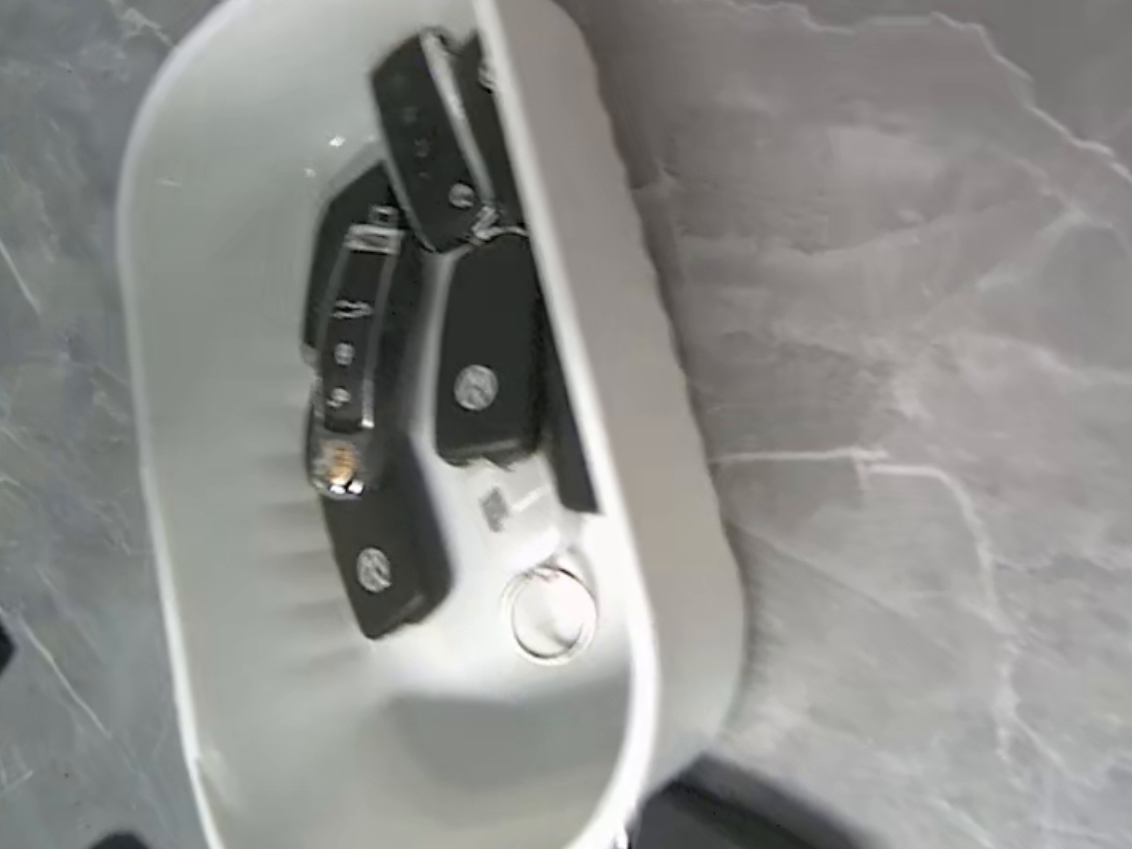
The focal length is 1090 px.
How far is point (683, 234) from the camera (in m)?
0.309
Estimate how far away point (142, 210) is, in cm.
35.1
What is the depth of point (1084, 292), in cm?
25.0
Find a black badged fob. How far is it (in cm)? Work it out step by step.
Location: (485, 404)
Endpoints: (487, 460), (493, 237)
Size in pixels = sqrt((493 - 487)**2 + (460 - 237)**2) = 223 px
True size ~ 6.1 cm
Depth = focal length * true size / size in pixels = 1090 * 6.1 / 223 = 29.8 cm
